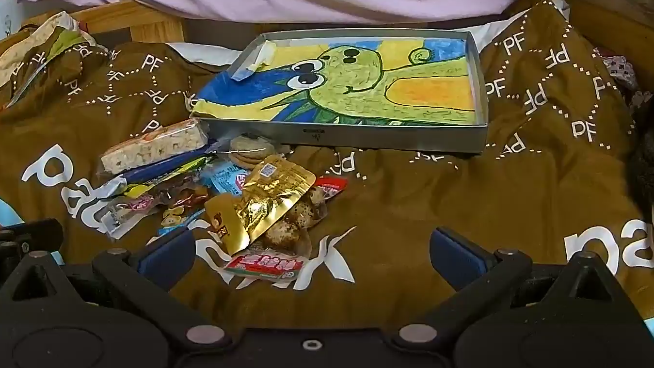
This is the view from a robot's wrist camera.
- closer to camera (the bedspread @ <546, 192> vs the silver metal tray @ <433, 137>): bedspread
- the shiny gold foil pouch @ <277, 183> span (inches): 4
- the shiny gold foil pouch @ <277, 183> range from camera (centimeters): 34
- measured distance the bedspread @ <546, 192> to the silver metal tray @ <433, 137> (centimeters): 13
